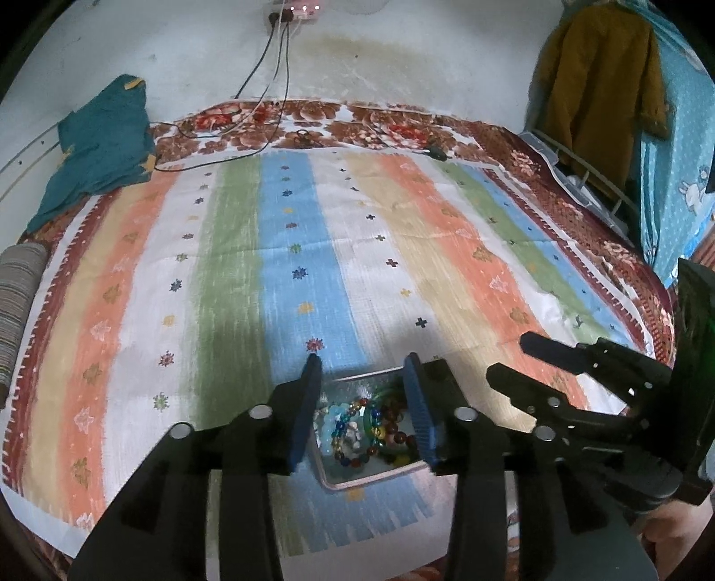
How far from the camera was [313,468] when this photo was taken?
8.64 inches

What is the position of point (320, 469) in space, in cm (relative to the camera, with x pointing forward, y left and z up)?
(17.5, 3.1, -13.1)

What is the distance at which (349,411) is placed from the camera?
25.8 cm

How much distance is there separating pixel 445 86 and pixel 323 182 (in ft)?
2.632

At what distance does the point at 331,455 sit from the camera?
22.9cm

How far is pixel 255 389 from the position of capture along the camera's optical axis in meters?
0.263

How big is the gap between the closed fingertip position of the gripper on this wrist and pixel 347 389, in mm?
131

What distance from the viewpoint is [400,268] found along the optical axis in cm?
42.1

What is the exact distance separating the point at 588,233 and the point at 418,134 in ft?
2.281

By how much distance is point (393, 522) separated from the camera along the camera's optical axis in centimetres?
18.0

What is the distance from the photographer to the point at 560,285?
47.9 cm

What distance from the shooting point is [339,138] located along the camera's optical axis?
74.7cm

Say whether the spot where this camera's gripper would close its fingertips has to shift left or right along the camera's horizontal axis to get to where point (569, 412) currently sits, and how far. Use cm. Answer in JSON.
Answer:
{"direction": "right", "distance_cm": 10.2}

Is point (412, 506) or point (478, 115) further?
point (478, 115)

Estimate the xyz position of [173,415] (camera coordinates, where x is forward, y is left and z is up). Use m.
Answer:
(0.218, 0.198, -0.127)

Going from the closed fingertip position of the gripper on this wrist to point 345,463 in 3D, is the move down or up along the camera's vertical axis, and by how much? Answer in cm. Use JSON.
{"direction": "down", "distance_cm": 12.5}

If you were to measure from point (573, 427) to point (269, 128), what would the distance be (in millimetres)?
962

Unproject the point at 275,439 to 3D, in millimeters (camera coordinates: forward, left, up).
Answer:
(73, 26, -45)

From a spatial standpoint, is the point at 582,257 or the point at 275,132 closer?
the point at 582,257

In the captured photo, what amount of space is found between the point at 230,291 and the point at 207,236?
0.139m

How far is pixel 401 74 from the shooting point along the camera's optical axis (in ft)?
2.614

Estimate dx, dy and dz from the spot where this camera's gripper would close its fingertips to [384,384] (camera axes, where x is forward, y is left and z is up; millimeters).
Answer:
(129, -23, -53)

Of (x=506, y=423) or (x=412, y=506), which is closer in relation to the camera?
(x=412, y=506)

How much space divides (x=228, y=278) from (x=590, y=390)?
59.6 centimetres

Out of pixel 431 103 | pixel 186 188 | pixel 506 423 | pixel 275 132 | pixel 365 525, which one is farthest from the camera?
pixel 431 103

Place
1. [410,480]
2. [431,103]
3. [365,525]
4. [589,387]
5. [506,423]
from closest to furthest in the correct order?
[365,525], [410,480], [506,423], [589,387], [431,103]

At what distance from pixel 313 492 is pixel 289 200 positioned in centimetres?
48.2
